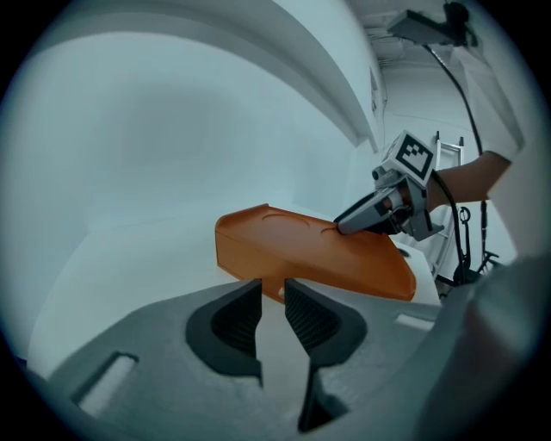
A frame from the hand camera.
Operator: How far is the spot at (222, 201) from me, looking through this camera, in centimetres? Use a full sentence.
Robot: The z-distance from the camera to the spot at (222, 201) is 44 centimetres.
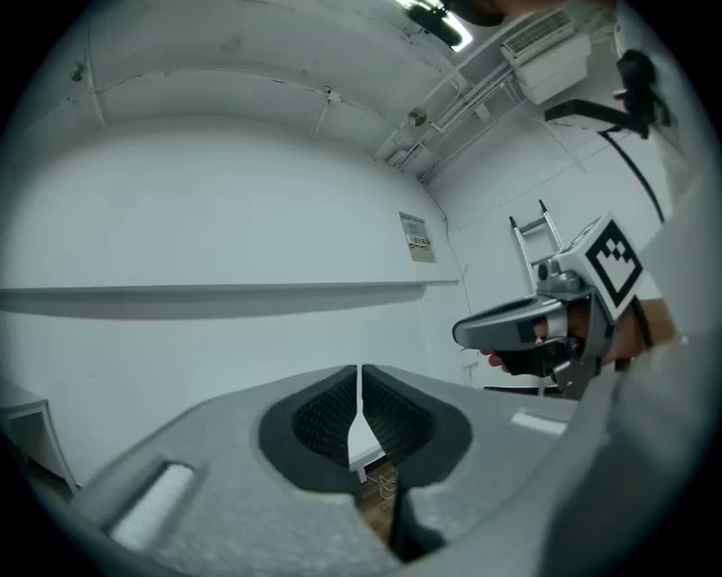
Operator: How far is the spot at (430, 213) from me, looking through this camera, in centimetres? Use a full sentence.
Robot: The z-distance from the camera to the spot at (430, 213) is 207 centimetres.
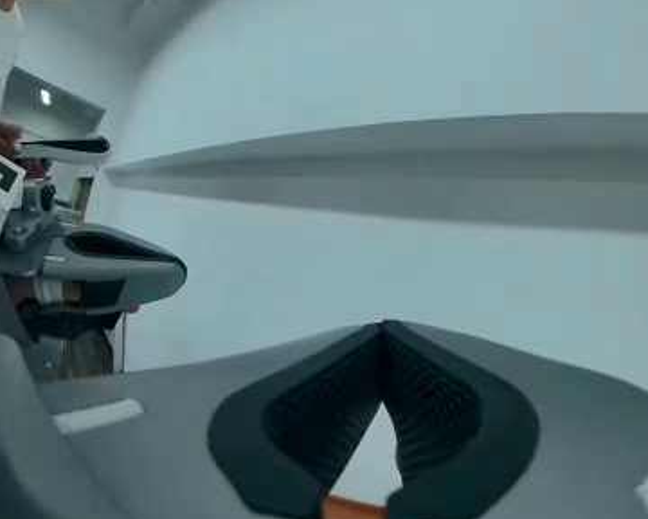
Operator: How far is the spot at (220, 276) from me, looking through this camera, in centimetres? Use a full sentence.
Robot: The z-distance from the camera to the spot at (220, 276) is 104 centimetres.
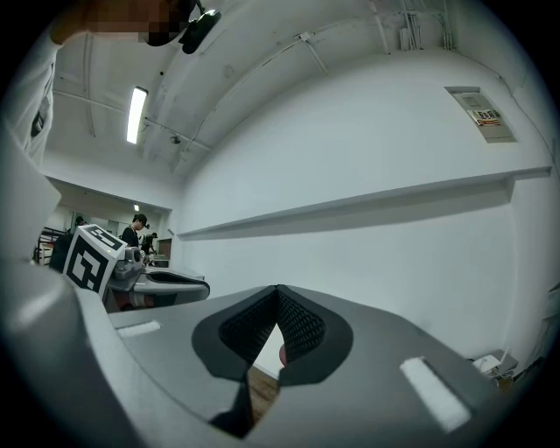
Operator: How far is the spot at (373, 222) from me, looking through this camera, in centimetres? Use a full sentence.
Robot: The z-distance from the camera to the spot at (373, 222) is 71 centimetres.
